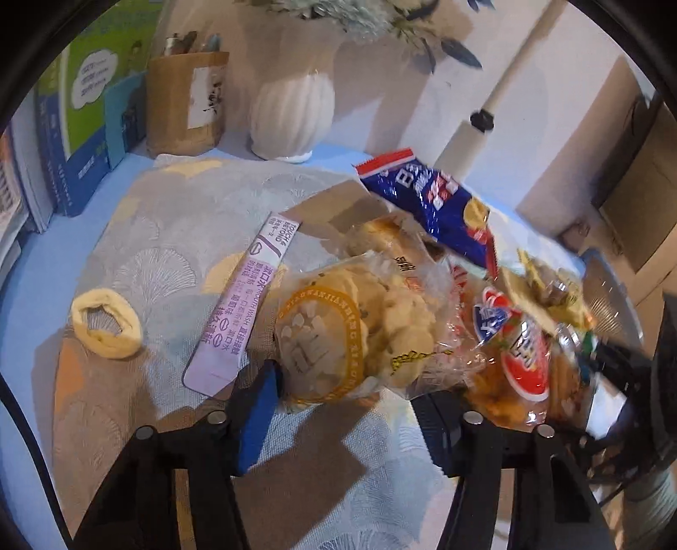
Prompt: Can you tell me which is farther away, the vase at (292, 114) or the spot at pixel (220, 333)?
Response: The vase at (292, 114)

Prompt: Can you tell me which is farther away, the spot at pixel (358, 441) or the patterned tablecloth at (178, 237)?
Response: The patterned tablecloth at (178, 237)

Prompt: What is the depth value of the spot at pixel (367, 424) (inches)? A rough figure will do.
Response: Approx. 5 in

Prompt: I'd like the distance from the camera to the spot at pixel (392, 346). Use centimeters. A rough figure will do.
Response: Approx. 9 cm

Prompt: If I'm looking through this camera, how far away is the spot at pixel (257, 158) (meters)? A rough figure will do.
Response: Approx. 0.26 m

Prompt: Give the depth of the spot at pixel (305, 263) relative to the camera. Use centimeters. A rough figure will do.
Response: Approx. 18 cm

